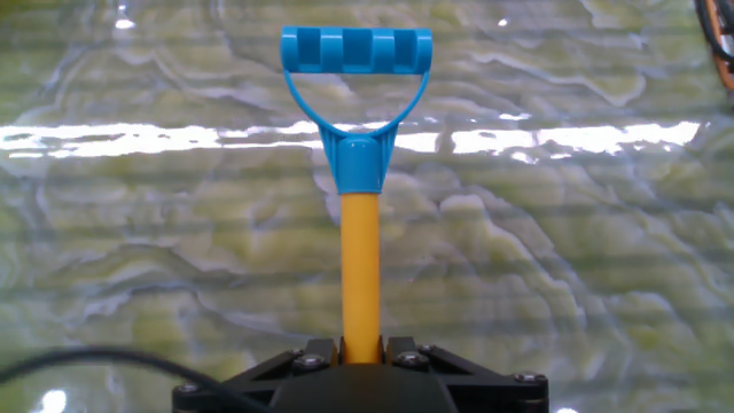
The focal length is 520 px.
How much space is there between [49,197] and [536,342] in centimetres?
34.2

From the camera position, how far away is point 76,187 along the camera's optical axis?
0.364 m

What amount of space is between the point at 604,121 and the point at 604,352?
0.177 meters

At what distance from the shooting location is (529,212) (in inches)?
14.62

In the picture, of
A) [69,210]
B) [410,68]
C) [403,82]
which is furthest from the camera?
[403,82]

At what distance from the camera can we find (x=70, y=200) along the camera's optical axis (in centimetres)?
36.0

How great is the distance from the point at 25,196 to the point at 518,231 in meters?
0.343

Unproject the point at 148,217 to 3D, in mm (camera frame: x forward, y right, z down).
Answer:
(358, -152, 11)

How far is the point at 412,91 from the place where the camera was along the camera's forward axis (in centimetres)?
40.8

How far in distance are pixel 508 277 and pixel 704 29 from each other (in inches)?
11.39

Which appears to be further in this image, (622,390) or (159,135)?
(159,135)

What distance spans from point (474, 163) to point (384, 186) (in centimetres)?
7.0

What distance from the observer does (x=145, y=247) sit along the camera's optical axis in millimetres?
349

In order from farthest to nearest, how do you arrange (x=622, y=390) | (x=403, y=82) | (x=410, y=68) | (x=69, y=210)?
(x=403, y=82) > (x=69, y=210) > (x=622, y=390) > (x=410, y=68)

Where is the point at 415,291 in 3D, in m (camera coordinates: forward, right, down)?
(0.345, 0.030, 0.060)

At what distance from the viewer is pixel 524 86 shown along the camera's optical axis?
415mm

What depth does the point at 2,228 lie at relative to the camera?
1.147 feet

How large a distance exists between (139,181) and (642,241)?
0.357 meters

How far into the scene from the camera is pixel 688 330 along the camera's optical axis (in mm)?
343

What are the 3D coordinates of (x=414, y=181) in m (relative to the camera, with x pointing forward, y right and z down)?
(0.377, 0.032, -0.015)

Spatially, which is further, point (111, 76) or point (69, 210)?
point (111, 76)

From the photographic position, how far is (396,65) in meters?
0.168
